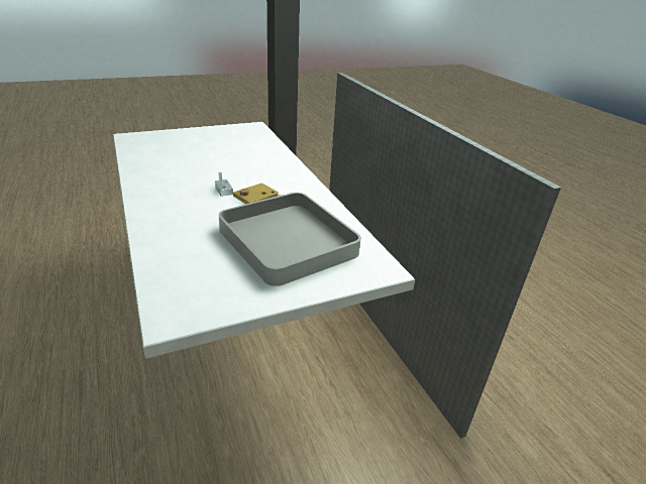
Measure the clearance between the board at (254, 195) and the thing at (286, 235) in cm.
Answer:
5.0 centimetres
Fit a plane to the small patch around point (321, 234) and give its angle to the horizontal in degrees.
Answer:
0 deg
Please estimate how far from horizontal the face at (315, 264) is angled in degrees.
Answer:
90 deg
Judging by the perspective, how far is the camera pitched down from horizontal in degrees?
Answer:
33 deg
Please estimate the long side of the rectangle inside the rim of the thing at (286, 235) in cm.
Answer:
25.3 centimetres
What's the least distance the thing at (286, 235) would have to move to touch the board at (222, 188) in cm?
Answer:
13.3 centimetres
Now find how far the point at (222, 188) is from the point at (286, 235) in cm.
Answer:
26.9 centimetres
